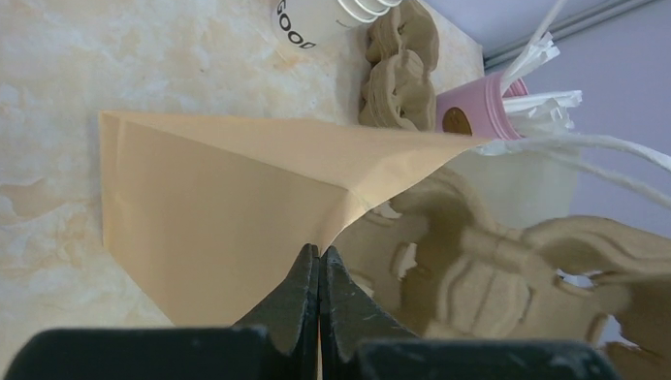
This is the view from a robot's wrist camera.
(1) Find a brown paper bag and give the pixel. Not visible? Then just say can't see it.
Solution: x=223, y=197
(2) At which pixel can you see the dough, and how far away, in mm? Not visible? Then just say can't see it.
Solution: can't see it
(3) Locate the pink cup and estimate the distance from the camera (mm). Not visible? Then just say can't see it.
Solution: x=474, y=106, 588mm
